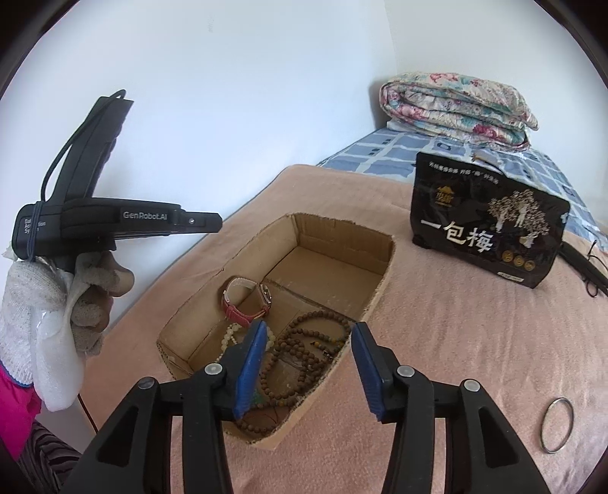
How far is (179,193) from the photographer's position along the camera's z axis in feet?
1.284

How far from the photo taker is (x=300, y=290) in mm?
305

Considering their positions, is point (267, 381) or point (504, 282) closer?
point (267, 381)

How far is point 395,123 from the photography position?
34.73 inches

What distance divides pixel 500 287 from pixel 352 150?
2.262 feet

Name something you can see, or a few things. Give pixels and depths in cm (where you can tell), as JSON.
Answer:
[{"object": "black printed bag", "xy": [486, 224], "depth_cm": 24.0}, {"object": "pink blanket", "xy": [437, 323], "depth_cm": 23.5}, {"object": "brown bead strand", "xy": [304, 353]}, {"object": "metal ring bangle", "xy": [557, 425]}]

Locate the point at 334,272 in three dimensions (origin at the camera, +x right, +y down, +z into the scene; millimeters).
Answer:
(39, 11, 317)

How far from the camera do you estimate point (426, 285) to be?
0.278 meters

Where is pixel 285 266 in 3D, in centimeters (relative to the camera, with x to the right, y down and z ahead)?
(-2.9, 0.3, 34.1)

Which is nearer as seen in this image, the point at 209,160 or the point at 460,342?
the point at 460,342

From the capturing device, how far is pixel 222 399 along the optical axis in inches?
2.59

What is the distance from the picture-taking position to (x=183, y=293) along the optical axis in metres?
0.347

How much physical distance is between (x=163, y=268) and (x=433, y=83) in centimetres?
113.3

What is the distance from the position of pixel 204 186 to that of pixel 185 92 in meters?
0.206

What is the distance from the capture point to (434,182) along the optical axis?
10.47 inches

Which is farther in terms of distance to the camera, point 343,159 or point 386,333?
point 343,159

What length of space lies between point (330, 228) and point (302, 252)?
0.208ft

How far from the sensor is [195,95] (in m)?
0.325
